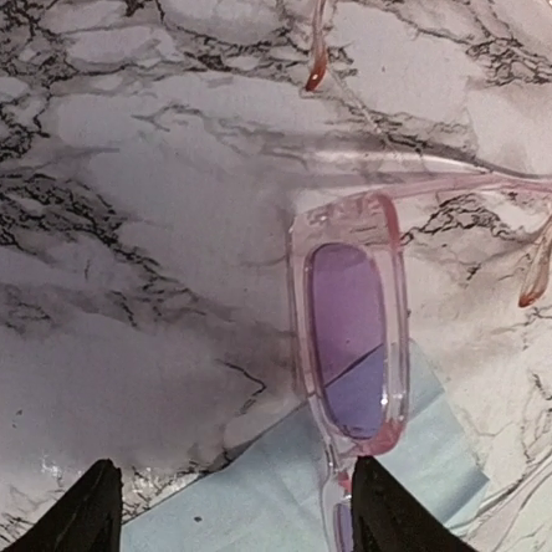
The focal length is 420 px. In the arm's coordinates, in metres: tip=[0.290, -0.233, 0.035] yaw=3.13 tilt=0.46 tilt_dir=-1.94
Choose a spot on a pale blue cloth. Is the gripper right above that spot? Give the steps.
Pale blue cloth: pixel (257, 505)
Spot straight below the gripper: (221, 438)
Gap right in the picture ≈ 0.011 m
Gap up in the picture ≈ -0.026 m
Picture right, in the arm's axes = (cos(yaw), sin(yaw)) = (cos(3.13), sin(3.13)) = (-1.000, 0.012)
Picture up, in the arm's axes = (-sin(yaw), cos(yaw)) = (-0.012, -1.000)
Move = gap right * picture right + gap up * picture up = 0.011 * (-1.000, 0.012) + (-0.026) * (-0.012, -1.000) = (-0.011, 0.026) m
Target = tip + move = (0.290, -0.233) + (-0.011, 0.026) = (0.279, -0.207) m
Distance to move = sqrt((-0.011)^2 + 0.026^2) = 0.028 m
Lined up (within 0.02 m)? 0.028 >= 0.02, so no
